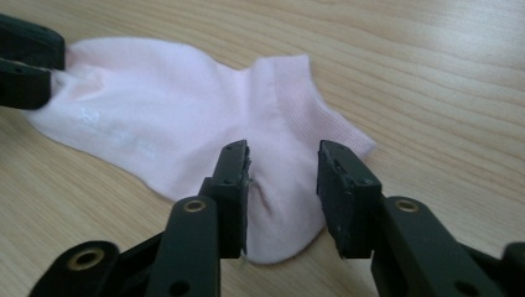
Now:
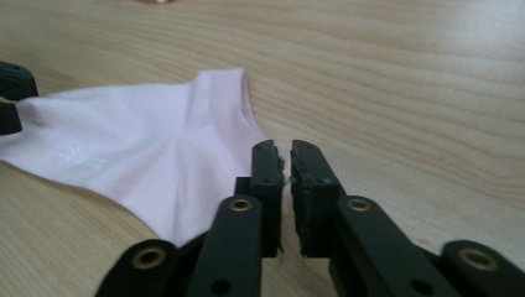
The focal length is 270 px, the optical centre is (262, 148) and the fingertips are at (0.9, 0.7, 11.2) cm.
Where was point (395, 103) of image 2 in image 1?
[455, 115]
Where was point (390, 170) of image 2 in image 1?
[457, 188]
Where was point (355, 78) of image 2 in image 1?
[409, 84]
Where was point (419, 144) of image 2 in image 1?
[485, 161]
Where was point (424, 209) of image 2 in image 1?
[498, 233]
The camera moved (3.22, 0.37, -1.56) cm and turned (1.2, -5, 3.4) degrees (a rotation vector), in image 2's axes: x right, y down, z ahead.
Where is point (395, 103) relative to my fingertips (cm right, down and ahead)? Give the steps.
In image 1: (455, 115)
Lens distortion: small
Corrected for the turn = (455, 115) rotated by (-1.2, 5, -3.4) degrees = (490, 106)
Shift in x = 490 − 395 = 95 px
Pixels from centre = 490 − 262 = 228 px
Depth = (focal length × move right − pixels from centre × move ahead) ÷ shift = (270 × 3.22 − 228 × (-1.56)) ÷ 95 = (869.4 − (-355.68)) ÷ 95 = 1225.08 ÷ 95 = 12.9 cm
Right of the camera = (x − centre x) × depth ÷ focal length = (395 − 262) × 12.9 ÷ 270 = 6.4 cm
Down from the camera = (y − centre y) × depth ÷ focal length = (103 − 148) × 12.9 ÷ 270 = -2.1 cm
From the fingertips = (right, down, depth) − fingertips = (6.4, -2.1, 12.9) − (0.9, 0.7, 11.2) = (5.5, -2.8, 1.7) cm
Is that point where the fingertips would close? no
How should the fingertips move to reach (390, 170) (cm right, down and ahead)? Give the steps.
In image 1: (457, 188)
Lens distortion: small
Corrected for the turn = (457, 188) rotated by (-1.2, 5, -3.4) degrees = (498, 184)
Shift in x = 498 − 390 = 108 px
Pixels from centre = 498 − 262 = 236 px
Depth = (focal length × move right − pixels from centre × move ahead) ÷ shift = (270 × 3.22 − 236 × (-1.56)) ÷ 108 = (869.4 − (-368.16)) ÷ 108 = 1237.56 ÷ 108 = 11.5 cm
Right of the camera = (x − centre x) × depth ÷ focal length = (390 − 262) × 11.5 ÷ 270 = 5.5 cm
Down from the camera = (y − centre y) × depth ÷ focal length = (170 − 148) × 11.5 ÷ 270 = 0.9 cm
From the fingertips = (right, down, depth) − fingertips = (5.5, 0.9, 11.5) − (0.9, 0.7, 11.2) = (4.6, 0.2, 0.3) cm
Is that point where the fingertips would close? maybe
